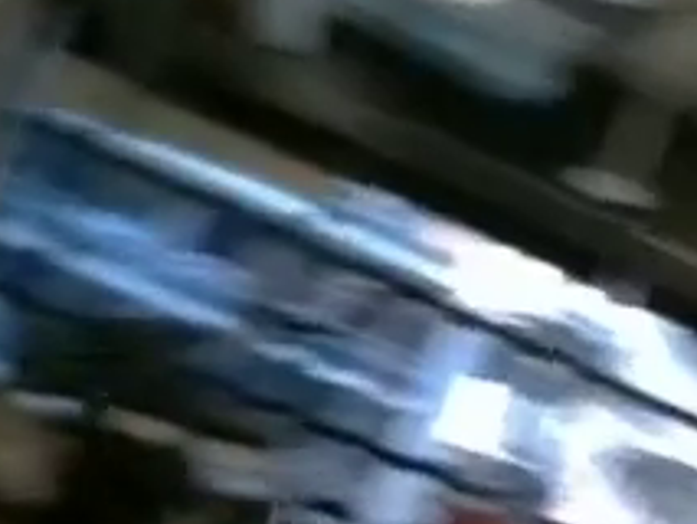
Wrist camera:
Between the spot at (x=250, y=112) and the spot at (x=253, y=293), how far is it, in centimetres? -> 69.9
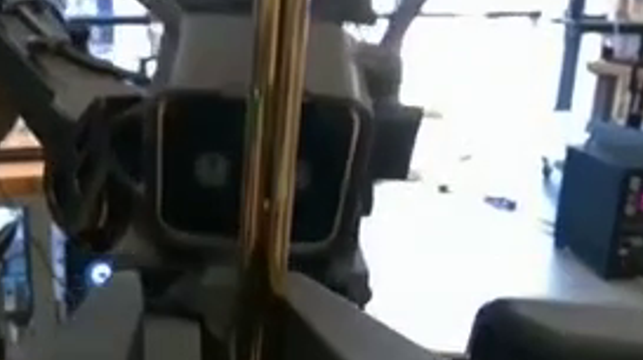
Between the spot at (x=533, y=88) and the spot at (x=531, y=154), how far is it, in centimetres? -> 52.6
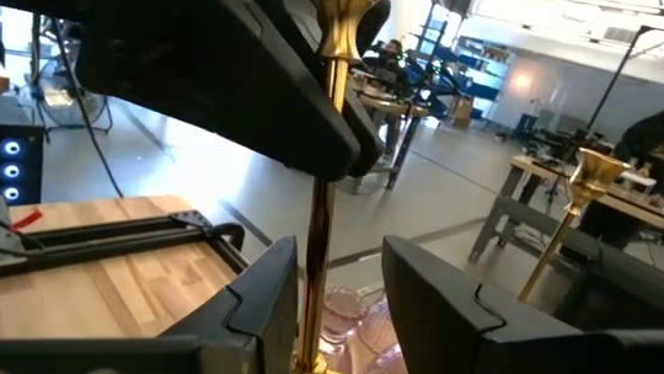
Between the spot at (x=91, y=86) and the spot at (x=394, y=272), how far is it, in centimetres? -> 9.7
